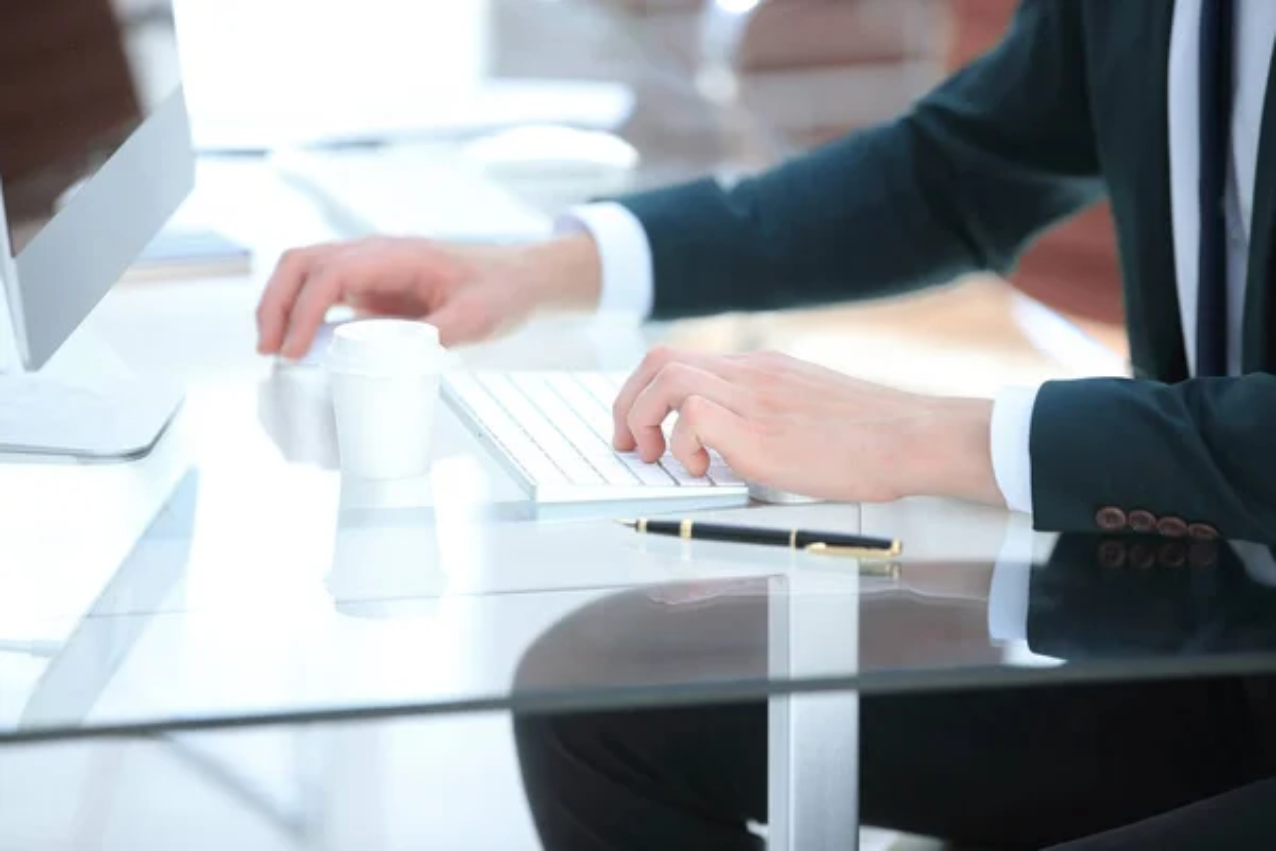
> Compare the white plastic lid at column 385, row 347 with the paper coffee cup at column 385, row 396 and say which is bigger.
The paper coffee cup.
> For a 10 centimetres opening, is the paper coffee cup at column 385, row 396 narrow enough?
Yes.
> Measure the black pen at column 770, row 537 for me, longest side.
Approximately 14 centimetres.
